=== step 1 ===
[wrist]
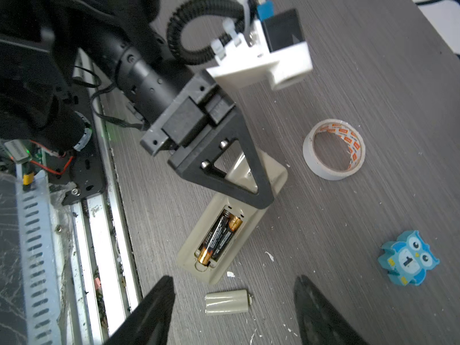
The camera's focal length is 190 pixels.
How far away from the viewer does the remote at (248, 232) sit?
about 18.2 centimeters
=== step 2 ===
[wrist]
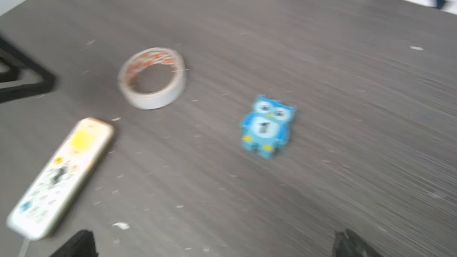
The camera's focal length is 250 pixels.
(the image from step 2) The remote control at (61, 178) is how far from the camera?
about 28.6 centimeters
